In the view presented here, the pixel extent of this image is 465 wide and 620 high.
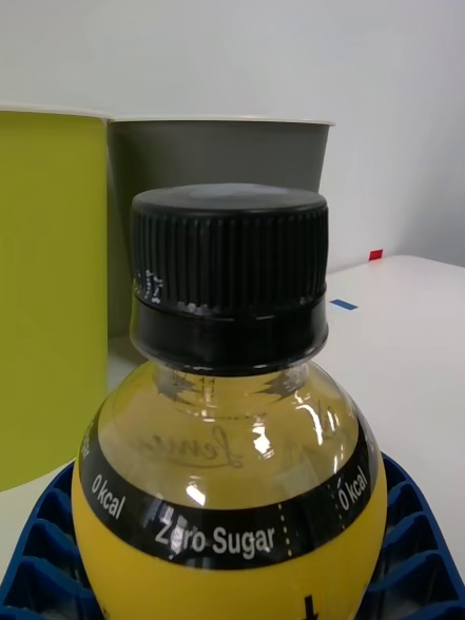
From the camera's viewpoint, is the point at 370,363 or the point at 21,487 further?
the point at 370,363

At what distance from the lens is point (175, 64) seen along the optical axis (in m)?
0.44

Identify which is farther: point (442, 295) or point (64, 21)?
point (442, 295)

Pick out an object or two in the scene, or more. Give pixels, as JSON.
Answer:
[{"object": "PET bottle", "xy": [230, 473]}]

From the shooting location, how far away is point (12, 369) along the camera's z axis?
0.795 feet

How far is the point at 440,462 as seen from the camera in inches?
11.76

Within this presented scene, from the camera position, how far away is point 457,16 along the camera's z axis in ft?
2.22

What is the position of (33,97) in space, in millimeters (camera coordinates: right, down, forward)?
(-177, -189, 365)

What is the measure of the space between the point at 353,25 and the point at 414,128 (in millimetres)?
229

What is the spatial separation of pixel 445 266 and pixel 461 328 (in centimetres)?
29.6

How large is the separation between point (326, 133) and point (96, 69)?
9.07 inches

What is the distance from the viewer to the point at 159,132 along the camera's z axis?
0.29 metres

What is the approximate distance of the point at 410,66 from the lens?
65.4 cm

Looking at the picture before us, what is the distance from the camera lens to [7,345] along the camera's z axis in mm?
235

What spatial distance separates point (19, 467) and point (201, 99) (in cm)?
41.0

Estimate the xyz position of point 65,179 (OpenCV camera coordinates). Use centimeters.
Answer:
(-9.1, -7.2, 22.6)

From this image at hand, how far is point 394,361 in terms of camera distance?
437 mm

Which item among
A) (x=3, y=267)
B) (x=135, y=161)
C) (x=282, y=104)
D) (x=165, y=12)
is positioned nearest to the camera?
(x=3, y=267)
